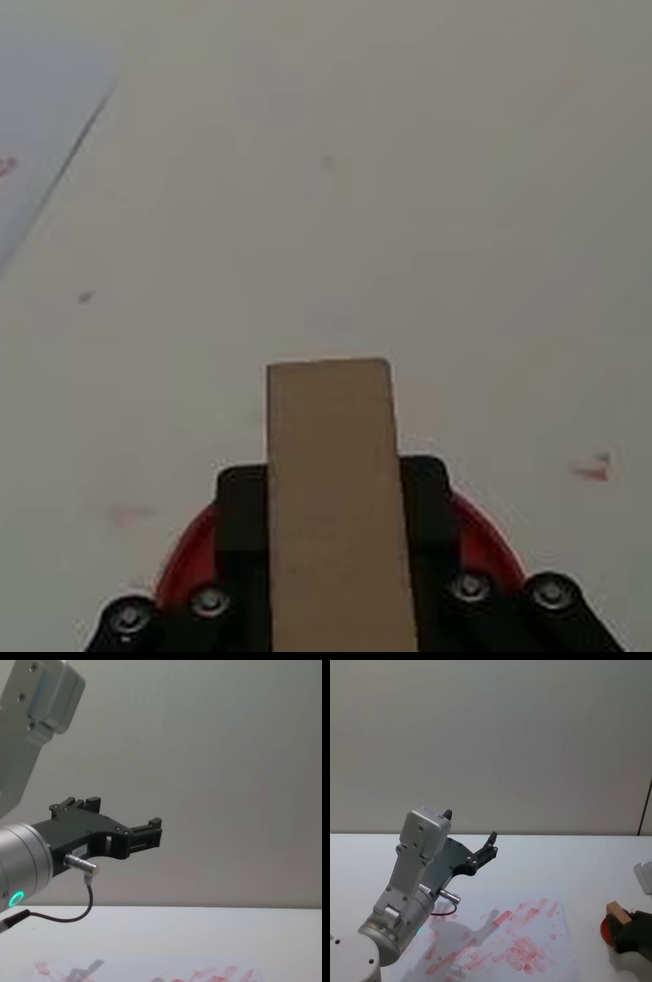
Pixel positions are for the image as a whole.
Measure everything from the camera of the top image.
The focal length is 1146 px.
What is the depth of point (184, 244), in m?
0.23
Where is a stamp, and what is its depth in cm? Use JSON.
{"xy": [337, 546], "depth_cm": 14.7}
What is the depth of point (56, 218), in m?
0.23
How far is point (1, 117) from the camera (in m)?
0.25
